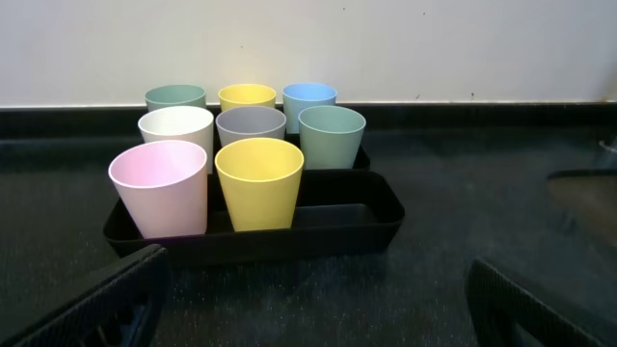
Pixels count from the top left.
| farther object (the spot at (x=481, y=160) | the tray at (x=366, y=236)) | The spot at (x=481, y=160) |
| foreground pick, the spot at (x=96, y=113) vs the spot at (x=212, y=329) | The spot at (x=212, y=329) |
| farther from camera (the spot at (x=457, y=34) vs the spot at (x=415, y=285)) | The spot at (x=457, y=34) |
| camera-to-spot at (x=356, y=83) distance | 482 millimetres |
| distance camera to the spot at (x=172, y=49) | 421 millimetres |
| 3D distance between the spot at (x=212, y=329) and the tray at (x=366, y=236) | 146 millimetres |
